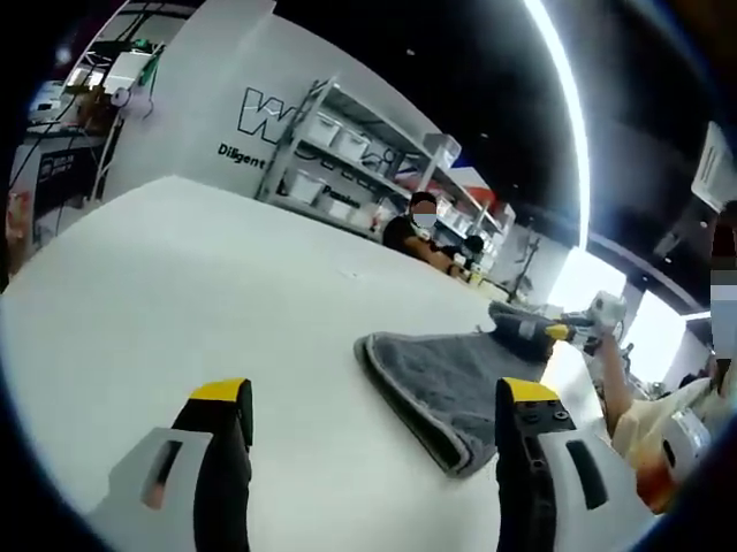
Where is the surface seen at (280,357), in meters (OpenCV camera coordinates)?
(-0.069, 0.061, 0.166)

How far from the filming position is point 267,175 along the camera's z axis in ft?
7.193

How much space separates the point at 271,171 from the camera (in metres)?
2.158

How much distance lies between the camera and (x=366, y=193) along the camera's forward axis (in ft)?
9.966

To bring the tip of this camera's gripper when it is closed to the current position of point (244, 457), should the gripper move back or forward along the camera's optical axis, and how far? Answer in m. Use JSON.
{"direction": "back", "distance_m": 0.065}

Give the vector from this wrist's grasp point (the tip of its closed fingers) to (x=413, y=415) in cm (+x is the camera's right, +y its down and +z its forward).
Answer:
(3.3, 5.4, 3.5)

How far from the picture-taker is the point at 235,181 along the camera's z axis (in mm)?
2051

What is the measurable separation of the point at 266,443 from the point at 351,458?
0.157 ft

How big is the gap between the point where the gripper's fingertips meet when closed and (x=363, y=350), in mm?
112

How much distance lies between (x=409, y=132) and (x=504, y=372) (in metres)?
3.365

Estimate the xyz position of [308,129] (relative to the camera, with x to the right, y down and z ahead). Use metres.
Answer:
(-0.536, -1.217, 1.714)

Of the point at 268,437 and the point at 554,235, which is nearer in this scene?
the point at 268,437

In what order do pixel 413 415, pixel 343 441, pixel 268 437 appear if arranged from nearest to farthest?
pixel 268 437 < pixel 343 441 < pixel 413 415

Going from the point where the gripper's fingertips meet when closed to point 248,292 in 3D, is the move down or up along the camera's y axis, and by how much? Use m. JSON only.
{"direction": "up", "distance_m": 0.033}

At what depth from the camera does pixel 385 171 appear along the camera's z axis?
3047mm

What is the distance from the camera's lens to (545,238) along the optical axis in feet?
16.234

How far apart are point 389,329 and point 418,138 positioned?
347.1cm

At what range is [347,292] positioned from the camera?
365 mm

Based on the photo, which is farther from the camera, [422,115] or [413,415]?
[422,115]

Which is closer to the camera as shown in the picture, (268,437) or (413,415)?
(268,437)

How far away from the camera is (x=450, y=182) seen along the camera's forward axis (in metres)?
3.124

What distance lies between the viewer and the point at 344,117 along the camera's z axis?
2.312 m

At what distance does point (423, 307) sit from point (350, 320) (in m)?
0.235

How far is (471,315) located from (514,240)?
5.709 m

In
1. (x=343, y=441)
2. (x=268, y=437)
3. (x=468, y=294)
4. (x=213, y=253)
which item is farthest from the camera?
(x=468, y=294)

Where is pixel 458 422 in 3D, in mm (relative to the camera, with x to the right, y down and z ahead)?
(71, 122, 167)

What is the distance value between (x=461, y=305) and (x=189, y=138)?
2552 mm
